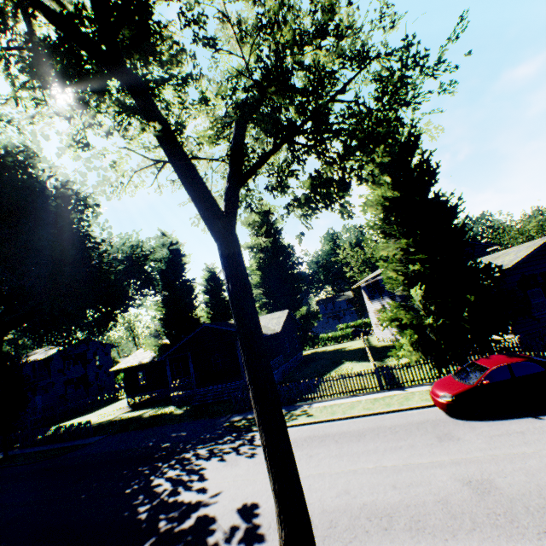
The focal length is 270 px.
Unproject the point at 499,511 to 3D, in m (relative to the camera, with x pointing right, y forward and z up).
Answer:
(4.83, 5.82, -5.09)

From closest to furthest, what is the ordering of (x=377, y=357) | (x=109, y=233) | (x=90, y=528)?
(x=90, y=528)
(x=377, y=357)
(x=109, y=233)

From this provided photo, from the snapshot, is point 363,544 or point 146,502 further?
point 146,502

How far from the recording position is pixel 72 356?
41188 mm

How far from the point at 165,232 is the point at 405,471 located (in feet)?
118

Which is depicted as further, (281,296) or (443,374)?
(281,296)

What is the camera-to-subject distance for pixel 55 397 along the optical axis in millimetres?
37438

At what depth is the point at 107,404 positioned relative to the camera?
123 feet

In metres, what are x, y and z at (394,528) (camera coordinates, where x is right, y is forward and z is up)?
(2.68, 6.02, -5.63)

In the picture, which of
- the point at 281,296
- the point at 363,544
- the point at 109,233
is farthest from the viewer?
the point at 281,296

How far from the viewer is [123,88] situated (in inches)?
283

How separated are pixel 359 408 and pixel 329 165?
12.7 metres

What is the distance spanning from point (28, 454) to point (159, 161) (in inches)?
1001

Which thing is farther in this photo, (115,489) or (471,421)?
(115,489)

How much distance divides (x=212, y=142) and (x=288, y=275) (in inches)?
1273

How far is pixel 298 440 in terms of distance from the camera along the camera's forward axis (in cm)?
1170

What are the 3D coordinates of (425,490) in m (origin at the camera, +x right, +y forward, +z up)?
(3.89, 6.96, -5.54)

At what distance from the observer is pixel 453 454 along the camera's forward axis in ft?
26.8

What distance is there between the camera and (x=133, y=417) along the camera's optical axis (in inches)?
971

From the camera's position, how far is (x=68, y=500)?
1109 centimetres

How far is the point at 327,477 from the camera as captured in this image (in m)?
8.52

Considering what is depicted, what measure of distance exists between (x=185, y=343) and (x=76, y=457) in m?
11.1

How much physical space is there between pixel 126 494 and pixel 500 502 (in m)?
12.0
